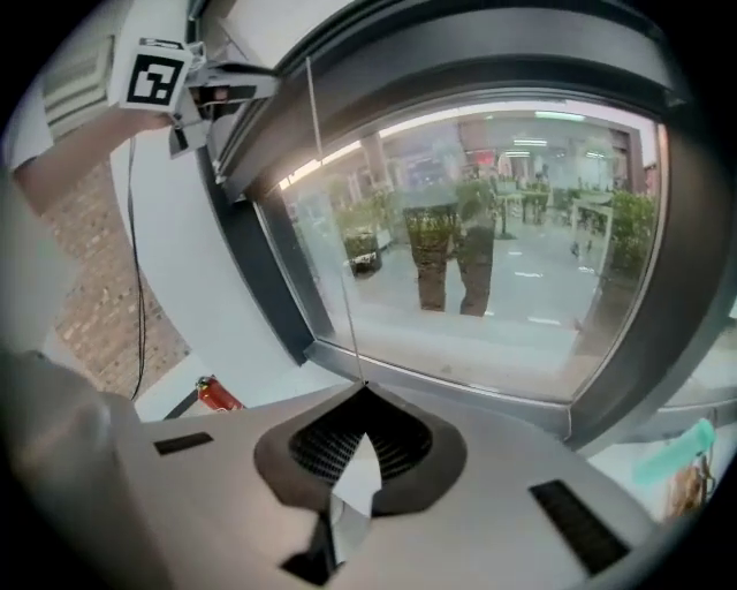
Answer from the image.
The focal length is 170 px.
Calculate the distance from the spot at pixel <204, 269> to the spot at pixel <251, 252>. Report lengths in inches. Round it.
I get 6 in.
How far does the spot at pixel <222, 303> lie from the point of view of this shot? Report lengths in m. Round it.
Roughly 0.44 m.
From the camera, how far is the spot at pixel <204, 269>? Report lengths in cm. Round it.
I'd estimate 39 cm.
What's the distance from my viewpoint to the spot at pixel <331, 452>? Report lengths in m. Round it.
Around 0.07 m.
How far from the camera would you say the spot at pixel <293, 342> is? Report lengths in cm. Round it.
Roughly 61 cm.
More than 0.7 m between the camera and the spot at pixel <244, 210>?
No.
